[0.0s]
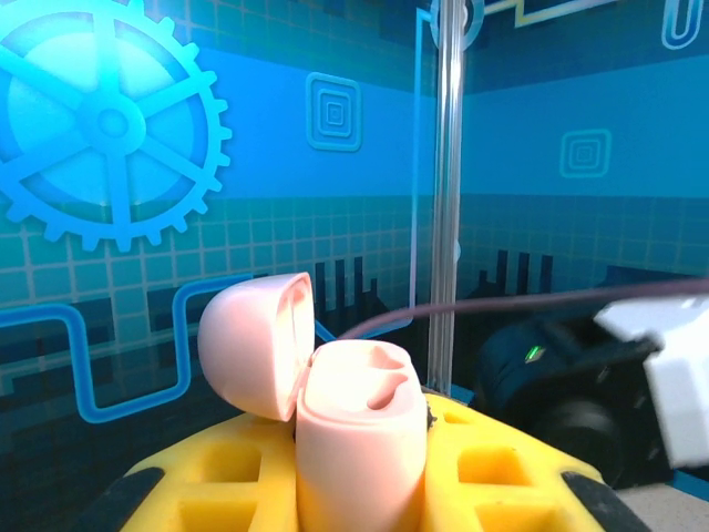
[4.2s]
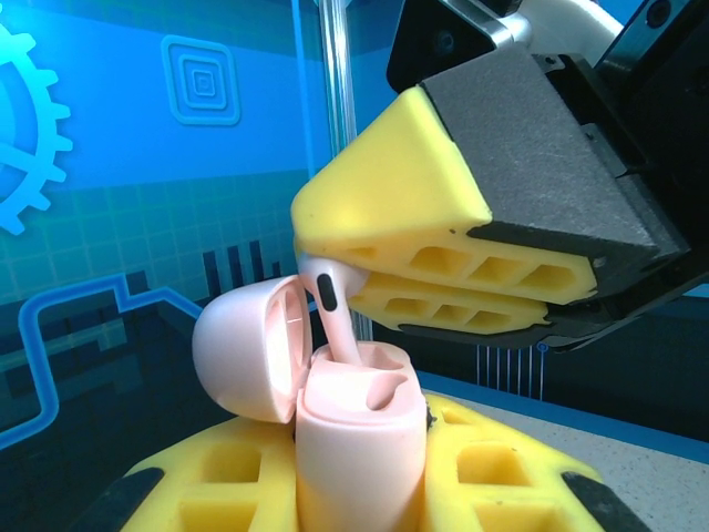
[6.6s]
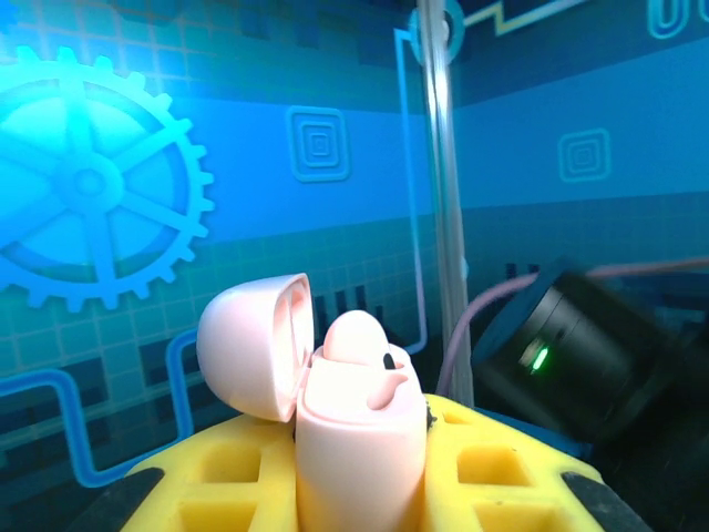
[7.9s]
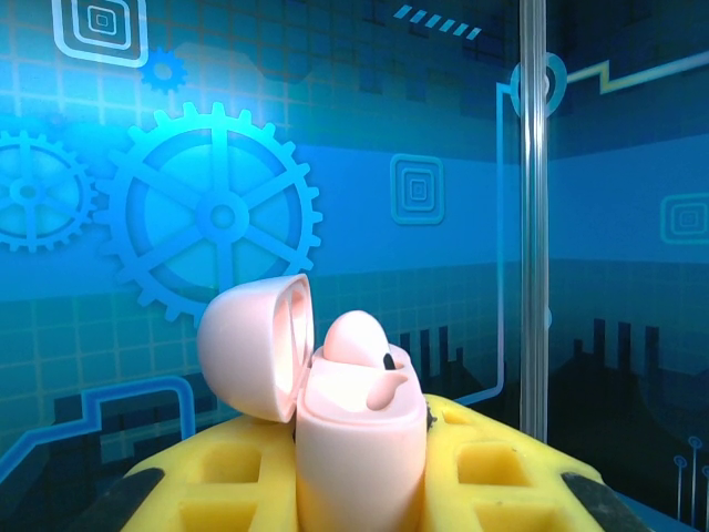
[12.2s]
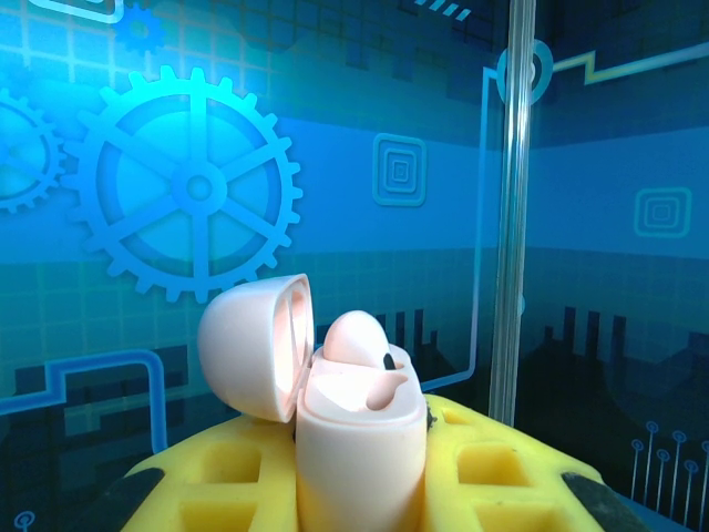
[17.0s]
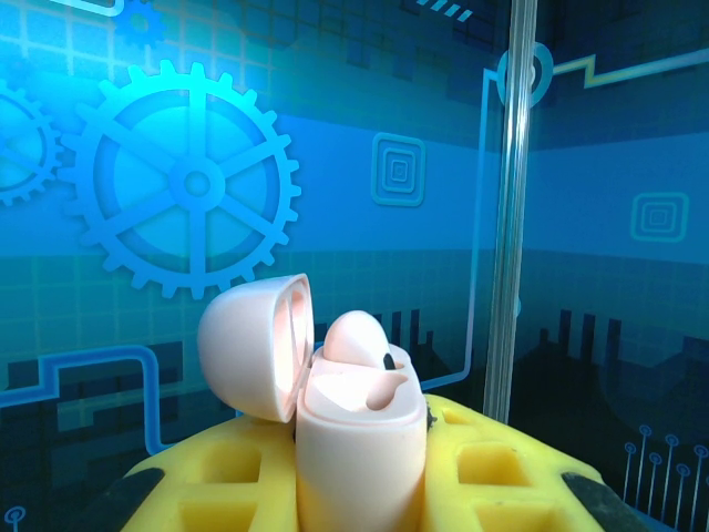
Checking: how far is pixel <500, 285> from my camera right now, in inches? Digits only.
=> 34.6
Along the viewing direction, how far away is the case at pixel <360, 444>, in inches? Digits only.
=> 2.3
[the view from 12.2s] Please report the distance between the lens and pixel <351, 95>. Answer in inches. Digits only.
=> 25.9
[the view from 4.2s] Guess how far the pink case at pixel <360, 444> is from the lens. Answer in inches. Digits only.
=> 2.3
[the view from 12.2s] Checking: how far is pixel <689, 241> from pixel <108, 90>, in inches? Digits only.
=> 31.8
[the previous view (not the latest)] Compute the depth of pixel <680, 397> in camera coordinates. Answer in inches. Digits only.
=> 25.8
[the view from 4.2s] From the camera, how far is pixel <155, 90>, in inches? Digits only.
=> 22.2
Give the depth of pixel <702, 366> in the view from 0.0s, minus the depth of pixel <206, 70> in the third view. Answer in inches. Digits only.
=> -16.1
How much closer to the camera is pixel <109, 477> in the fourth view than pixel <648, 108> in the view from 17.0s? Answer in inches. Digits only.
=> 6.8
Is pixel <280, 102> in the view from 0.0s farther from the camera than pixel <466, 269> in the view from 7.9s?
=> no
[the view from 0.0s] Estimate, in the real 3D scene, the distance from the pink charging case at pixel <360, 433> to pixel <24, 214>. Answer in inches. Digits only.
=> 20.4
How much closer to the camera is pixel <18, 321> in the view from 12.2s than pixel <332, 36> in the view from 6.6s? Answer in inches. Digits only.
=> 9.7
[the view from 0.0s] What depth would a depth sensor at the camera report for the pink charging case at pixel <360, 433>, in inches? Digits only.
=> 2.3
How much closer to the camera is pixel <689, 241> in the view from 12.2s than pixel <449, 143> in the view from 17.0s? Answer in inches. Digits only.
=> 5.8
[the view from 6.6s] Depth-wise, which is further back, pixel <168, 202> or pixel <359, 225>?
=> pixel <359, 225>
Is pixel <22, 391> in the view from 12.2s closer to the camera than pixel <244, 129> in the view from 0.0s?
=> yes
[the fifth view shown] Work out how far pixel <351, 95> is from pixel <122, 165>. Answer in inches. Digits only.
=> 13.5
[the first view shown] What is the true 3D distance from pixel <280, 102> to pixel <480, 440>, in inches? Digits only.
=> 25.0
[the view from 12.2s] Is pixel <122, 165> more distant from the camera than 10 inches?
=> yes
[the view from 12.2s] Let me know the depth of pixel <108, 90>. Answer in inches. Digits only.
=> 18.8
